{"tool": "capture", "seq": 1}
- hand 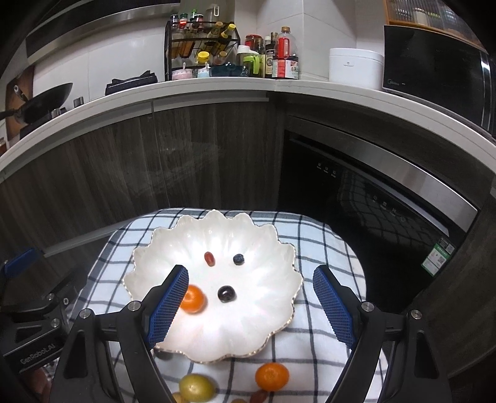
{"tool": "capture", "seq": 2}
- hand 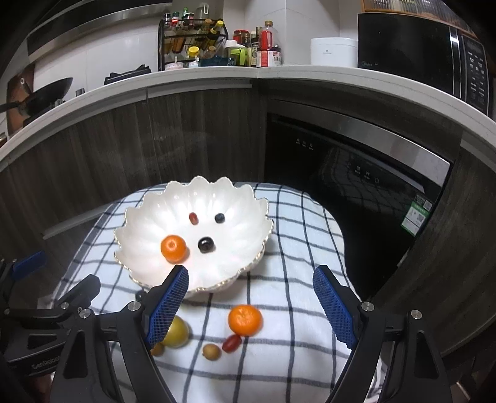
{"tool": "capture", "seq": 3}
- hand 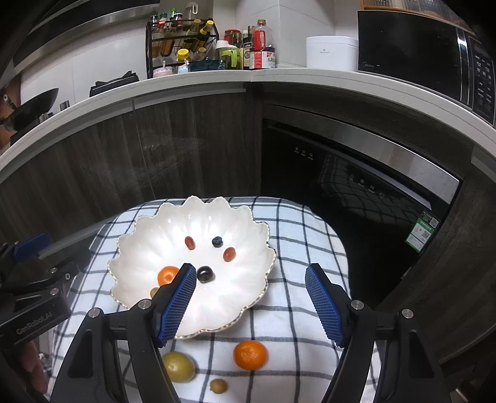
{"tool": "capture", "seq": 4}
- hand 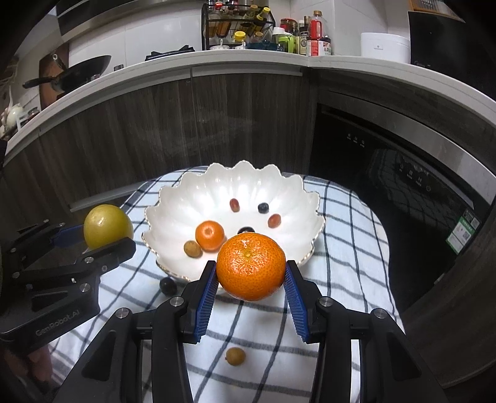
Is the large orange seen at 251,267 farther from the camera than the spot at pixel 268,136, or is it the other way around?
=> It's the spot at pixel 268,136.
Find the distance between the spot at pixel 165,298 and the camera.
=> Approximately 237 millimetres.
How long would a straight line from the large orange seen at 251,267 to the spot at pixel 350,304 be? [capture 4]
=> My estimate is 204 millimetres.
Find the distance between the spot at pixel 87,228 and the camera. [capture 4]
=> I'd estimate 113 millimetres.
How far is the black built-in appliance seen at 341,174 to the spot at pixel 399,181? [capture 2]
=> About 164 millimetres.
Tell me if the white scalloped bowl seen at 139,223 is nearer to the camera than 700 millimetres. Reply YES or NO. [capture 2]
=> YES
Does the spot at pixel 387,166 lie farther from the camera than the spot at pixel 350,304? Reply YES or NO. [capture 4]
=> YES
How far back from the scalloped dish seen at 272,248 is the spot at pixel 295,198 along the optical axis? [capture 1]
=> My estimate is 308 millimetres.
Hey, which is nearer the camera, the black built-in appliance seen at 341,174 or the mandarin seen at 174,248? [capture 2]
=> The mandarin is nearer.
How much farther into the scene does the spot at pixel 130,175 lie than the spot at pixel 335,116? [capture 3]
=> by 130 millimetres
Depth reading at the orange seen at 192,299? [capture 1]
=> I'd estimate 260 millimetres.
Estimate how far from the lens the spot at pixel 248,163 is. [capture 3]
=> Close to 714 millimetres.
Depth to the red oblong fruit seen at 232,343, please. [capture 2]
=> That's 200 millimetres.
